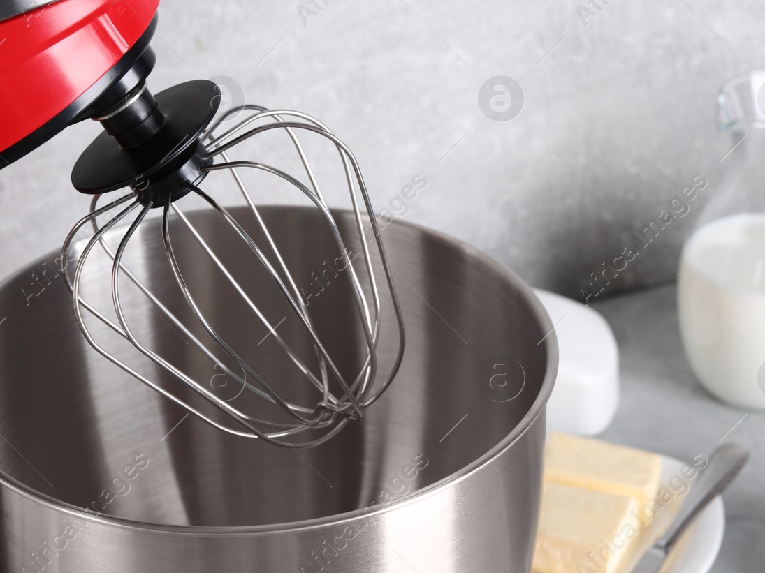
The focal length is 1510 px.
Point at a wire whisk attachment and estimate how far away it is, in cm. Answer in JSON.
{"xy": [244, 278], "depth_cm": 67.2}
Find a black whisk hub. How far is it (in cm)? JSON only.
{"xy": [151, 142], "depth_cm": 51.3}
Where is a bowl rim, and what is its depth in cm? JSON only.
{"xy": [305, 522], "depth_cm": 49.2}
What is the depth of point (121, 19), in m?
0.496
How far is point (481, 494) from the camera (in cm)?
51.5
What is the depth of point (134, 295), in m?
0.663
